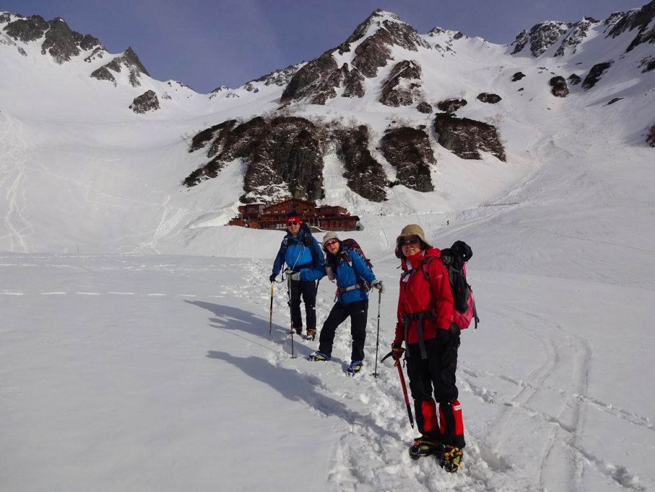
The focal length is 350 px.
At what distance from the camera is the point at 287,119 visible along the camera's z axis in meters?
54.9

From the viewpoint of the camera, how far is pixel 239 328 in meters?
6.79

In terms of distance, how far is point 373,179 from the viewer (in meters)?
48.6

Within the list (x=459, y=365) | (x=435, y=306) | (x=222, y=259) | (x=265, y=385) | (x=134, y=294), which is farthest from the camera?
(x=222, y=259)

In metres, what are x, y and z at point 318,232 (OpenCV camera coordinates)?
(-0.94, -1.43, 38.06)

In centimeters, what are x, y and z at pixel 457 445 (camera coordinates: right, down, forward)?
(114, 174, 305)

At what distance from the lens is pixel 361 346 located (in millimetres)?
5141

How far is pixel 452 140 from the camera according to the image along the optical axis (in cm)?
5956

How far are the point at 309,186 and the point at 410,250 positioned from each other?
46.1 m

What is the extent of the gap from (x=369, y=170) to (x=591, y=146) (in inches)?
1181

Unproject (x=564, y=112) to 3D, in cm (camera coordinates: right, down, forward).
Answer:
(4551, -2566, 6706)

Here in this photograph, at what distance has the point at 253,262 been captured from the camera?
18062 millimetres

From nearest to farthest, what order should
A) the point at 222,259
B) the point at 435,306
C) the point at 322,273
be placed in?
the point at 435,306 → the point at 322,273 → the point at 222,259

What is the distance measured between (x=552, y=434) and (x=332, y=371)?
8.77 ft

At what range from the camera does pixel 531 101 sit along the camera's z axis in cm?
7488

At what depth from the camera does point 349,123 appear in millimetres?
57844

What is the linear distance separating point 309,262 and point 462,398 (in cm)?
349

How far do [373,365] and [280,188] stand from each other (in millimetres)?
43536

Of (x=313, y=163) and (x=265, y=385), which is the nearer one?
(x=265, y=385)

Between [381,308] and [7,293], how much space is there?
8385 millimetres

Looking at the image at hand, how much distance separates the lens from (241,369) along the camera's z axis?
4664mm

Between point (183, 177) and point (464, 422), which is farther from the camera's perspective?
point (183, 177)
